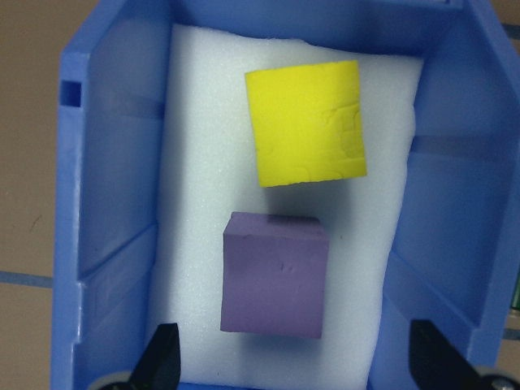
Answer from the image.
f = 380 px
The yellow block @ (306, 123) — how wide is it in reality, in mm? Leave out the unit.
57
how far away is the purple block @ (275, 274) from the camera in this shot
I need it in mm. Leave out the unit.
212
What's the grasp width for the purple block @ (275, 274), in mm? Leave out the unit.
57
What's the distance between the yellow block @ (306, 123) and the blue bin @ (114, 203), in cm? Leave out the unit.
11.1
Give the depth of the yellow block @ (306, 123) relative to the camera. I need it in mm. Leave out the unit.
200
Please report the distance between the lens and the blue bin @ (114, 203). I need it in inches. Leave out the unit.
7.9
